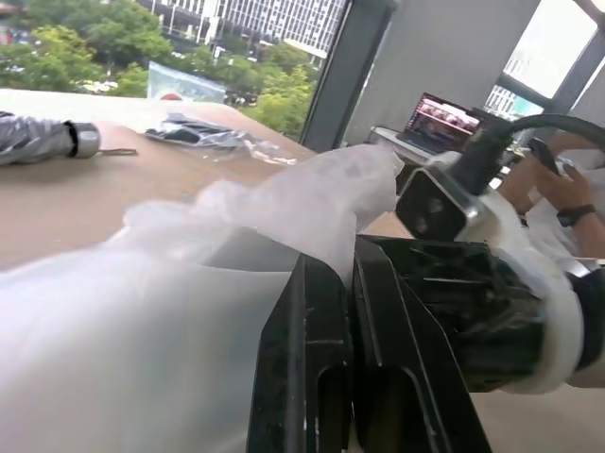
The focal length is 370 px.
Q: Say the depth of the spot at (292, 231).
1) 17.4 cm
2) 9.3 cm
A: 2) 9.3 cm
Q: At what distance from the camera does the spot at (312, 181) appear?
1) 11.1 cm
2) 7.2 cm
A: 1) 11.1 cm
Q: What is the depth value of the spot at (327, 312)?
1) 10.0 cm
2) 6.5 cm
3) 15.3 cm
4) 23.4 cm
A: 2) 6.5 cm
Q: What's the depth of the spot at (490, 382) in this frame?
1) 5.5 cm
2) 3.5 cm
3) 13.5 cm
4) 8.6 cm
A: 3) 13.5 cm
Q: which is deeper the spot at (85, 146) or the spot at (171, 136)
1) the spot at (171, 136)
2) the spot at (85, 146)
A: 1) the spot at (171, 136)
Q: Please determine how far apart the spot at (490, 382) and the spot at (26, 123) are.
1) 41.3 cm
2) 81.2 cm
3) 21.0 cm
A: 1) 41.3 cm
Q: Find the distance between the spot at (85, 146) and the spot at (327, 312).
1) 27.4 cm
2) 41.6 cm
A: 2) 41.6 cm
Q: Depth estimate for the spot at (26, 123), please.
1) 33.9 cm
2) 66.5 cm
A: 1) 33.9 cm
